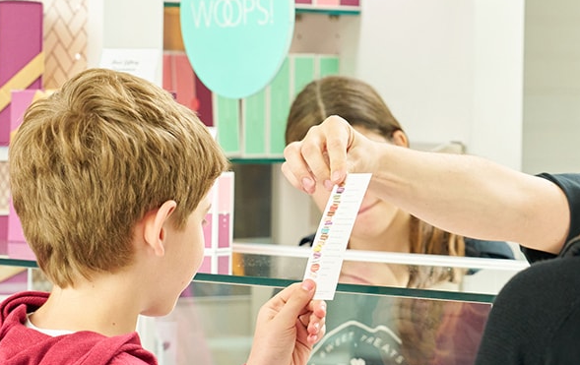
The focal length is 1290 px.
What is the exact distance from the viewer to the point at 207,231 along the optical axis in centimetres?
255

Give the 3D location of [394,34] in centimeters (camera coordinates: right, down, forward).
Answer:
(39, -55, 479)

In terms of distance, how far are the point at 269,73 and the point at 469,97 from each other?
1.30m

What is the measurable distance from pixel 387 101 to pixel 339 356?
102 inches

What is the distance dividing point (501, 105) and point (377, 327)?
8.18ft

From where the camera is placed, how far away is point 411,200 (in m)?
2.06

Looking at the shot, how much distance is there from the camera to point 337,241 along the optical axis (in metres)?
1.69

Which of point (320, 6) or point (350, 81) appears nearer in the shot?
point (350, 81)

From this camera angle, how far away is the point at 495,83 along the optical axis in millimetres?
4512

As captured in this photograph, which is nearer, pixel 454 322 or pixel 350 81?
pixel 454 322

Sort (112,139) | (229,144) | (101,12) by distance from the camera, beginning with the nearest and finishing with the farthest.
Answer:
(112,139)
(101,12)
(229,144)

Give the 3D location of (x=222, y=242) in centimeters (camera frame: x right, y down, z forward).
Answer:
(-14, 12, 264)

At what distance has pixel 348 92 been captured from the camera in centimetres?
376

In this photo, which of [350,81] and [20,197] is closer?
[20,197]

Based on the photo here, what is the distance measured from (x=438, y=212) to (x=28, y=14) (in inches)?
80.8

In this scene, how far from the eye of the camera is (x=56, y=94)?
5.67 feet

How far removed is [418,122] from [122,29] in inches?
51.2

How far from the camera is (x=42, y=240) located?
5.58 ft

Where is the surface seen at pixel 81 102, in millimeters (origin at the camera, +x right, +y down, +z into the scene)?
(-268, -102, 1678)

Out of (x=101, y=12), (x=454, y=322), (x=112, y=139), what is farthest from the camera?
(x=101, y=12)

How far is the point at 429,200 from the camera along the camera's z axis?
205 centimetres

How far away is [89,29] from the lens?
382 cm

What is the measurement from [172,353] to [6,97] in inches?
54.7
